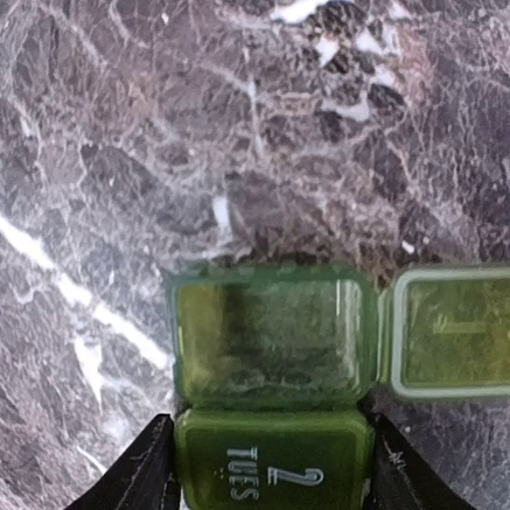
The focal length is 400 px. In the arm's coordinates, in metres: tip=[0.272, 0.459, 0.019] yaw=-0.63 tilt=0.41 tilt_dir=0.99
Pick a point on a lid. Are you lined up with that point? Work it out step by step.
Lid: at (483, 332)
Spot straight below the gripper: (269, 434)
Error right in the picture ≈ 0.044 m
Error up in the picture ≈ 0.032 m
Picture right, in the arm's axes = (cos(yaw), sin(yaw)) = (cos(-0.63), sin(-0.63)) = (0.808, -0.589)
Picture up, in the arm's axes = (-sin(yaw), cos(yaw)) = (0.589, 0.808)
Move = error right × picture right + error up × picture up = 0.044 × (0.808, -0.589) + 0.032 × (0.589, 0.808) = (0.054, 0.000) m
New position = tip + move = (0.272, 0.459) + (0.054, 0.000) = (0.326, 0.459) m
Length of the move = √(0.054² + 0.000²) = 0.054 m
Lined up (within 0.02 m)? 0.054 ≥ 0.02, so no
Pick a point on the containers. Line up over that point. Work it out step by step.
Containers: at (267, 341)
Spot straight below the gripper: (269, 434)
Error right in the picture ≈ 0.001 m
Error up in the picture ≈ 0.031 m
Picture right, in the arm's axes = (cos(yaw), sin(yaw)) = (cos(-0.63), sin(-0.63)) = (0.808, -0.589)
Picture up, in the arm's axes = (-sin(yaw), cos(yaw)) = (0.589, 0.808)
Move = error right × picture right + error up × picture up = 0.001 × (0.808, -0.589) + 0.031 × (0.589, 0.808) = (0.019, 0.024) m
New position = tip + move = (0.272, 0.459) + (0.019, 0.024) = (0.291, 0.483) m
Length of the move = √(0.019² + 0.024²) = 0.031 m
Already lined up (within 0.02 m)? 0.031 ≥ 0.02, so no
